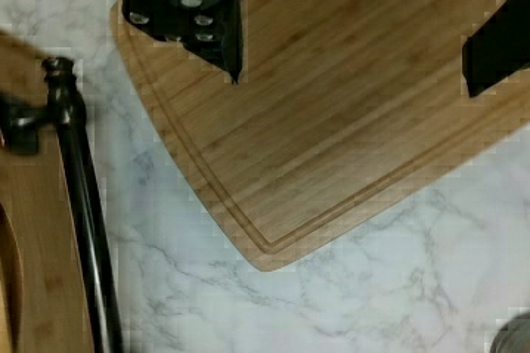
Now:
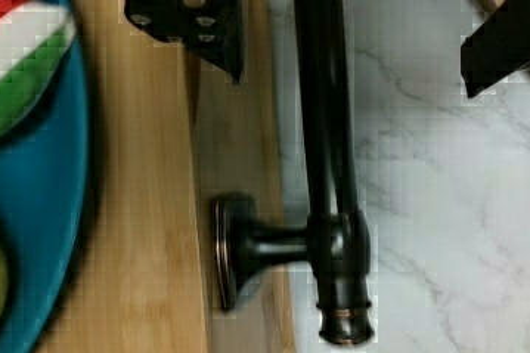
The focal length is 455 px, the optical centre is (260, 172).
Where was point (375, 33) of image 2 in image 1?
[159, 234]
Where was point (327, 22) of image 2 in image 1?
[99, 268]
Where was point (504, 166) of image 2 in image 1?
[242, 314]
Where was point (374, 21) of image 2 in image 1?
[157, 226]
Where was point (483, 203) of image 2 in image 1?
[233, 339]
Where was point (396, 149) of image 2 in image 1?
[180, 309]
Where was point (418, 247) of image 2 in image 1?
out of view
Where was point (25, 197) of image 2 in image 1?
out of view
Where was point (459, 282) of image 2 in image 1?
out of view
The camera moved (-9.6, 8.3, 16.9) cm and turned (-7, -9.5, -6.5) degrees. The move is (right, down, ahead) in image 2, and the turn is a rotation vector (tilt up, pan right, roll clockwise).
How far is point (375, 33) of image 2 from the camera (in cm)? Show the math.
Same point in image 1: (159, 234)
Lens distortion: small
With the camera's turn undone = (159, 234) rotated by (7, 9.5, 6.5) degrees = (233, 170)
Shift in x = 233 - 375 = -142 px
Pixels from centre = 233 - 260 = -27 px
Depth = (focal length * move right - pixels from centre * move ahead) / shift = (455 * (-9.6) - (-27) * 16.9) / (-142) = (-4368 - (-456.3)) / (-142) = -3911.7 / (-142) = 27.5 cm
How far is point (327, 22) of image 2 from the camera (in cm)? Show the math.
Same point in image 1: (99, 268)
Lens distortion: small
With the camera's turn undone = (99, 268) rotated by (7, 9.5, 6.5) degrees = (176, 195)
Shift in y = 195 - 22 = 173 px
Pixels from centre = 195 - 172 = 23 px
Depth = (focal length * move down - pixels from centre * move ahead) / shift = (455 * 8.3 - 23 * 16.9) / 173 = (3776.5 - 388.7) / 173 = 3387.8 / 173 = 19.6 cm
